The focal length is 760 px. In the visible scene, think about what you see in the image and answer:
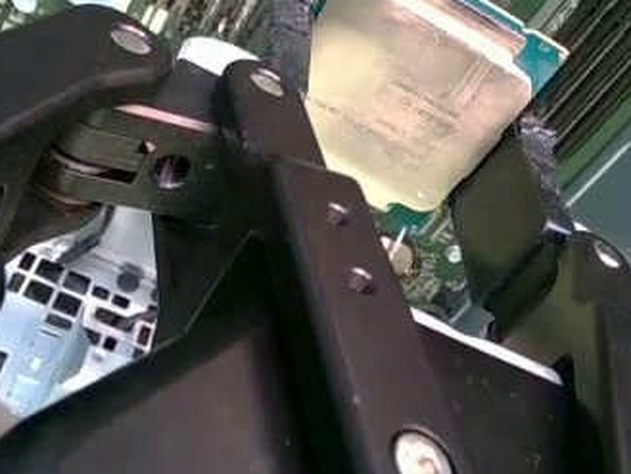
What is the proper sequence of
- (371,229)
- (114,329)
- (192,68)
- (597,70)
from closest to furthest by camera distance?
(371,229) < (192,68) < (597,70) < (114,329)

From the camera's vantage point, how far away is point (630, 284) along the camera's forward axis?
11.7 centimetres

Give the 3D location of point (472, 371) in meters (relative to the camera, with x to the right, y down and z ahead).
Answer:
(0.018, 0.015, 0.089)

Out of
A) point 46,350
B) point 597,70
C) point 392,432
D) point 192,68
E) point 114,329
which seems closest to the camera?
point 392,432

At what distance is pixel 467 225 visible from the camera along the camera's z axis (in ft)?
0.493

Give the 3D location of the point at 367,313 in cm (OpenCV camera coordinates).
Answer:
(0.5, 0.7, 7.5)

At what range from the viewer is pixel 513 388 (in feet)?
0.294

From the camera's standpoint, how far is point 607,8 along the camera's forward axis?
0.247 metres

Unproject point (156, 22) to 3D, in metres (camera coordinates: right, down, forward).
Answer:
(-0.052, -0.070, 0.245)

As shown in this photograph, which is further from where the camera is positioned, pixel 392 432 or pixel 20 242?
pixel 20 242

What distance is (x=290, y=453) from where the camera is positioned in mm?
67

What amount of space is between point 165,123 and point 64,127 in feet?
0.045

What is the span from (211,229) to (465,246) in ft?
0.209

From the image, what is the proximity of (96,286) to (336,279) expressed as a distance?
29.7 centimetres

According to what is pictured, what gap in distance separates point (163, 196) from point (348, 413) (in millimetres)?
52

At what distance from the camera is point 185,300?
101 millimetres

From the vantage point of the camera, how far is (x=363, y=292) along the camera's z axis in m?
0.080

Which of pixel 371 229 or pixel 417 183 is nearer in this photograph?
pixel 371 229

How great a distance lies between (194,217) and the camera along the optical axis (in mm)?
110

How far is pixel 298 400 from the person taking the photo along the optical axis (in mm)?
71

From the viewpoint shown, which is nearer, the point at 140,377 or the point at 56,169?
the point at 140,377

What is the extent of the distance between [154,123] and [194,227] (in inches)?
0.70

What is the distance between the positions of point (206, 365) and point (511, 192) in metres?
0.085
